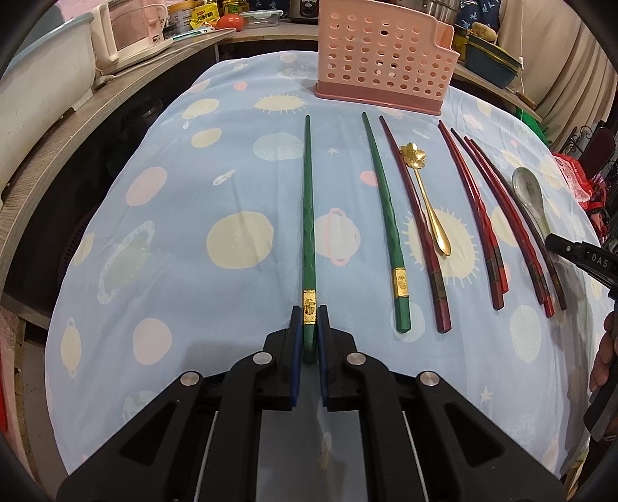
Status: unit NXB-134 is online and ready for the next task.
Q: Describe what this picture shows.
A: A black gripper reaches over a table with a light blue space-themed cloth, where green and dark red chopsticks, two spoons and a pink perforated basket are set out.
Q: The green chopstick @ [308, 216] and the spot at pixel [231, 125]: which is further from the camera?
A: the spot at pixel [231, 125]
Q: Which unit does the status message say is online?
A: NXB-134
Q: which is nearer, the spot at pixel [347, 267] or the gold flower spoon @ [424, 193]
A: The spot at pixel [347, 267] is nearer the lens.
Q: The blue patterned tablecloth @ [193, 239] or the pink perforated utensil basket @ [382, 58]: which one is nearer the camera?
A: The blue patterned tablecloth is closest.
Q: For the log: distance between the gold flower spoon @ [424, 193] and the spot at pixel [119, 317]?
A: The distance is about 249 mm.
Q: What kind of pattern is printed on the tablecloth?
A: Planets, suns and stars
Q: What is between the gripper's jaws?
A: A green chopstick
